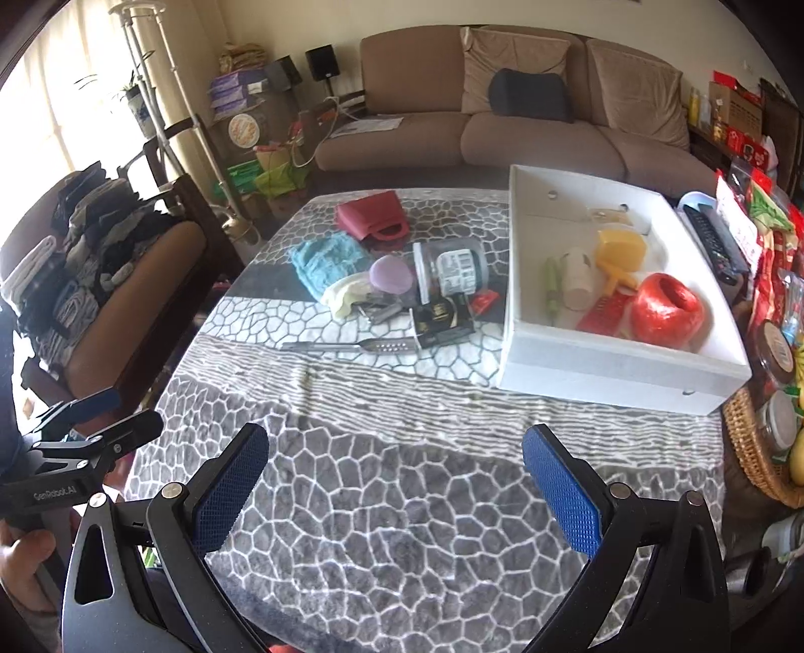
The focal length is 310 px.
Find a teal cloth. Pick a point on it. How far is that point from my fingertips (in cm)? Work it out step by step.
Where the fingertips would meet: at (397, 418), depth: about 12.9 cm
Teal cloth: at (322, 261), depth: about 48.4 cm
Forward = object depth - fingertip depth = 48.4 - 12.9 = 35.5 cm
Right of the fingertips: about -11.9 cm
Down from the fingertips: about -15.3 cm
Straight-line distance = sqrt(forward^2 + right^2 + down^2) = sqrt(35.5^2 + (-11.9)^2 + (-15.3)^2) = 40.4 cm
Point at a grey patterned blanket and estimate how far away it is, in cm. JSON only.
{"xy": [395, 522], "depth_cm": 25.8}
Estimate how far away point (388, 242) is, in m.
0.518
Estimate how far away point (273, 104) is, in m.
1.352
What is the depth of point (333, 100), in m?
1.101
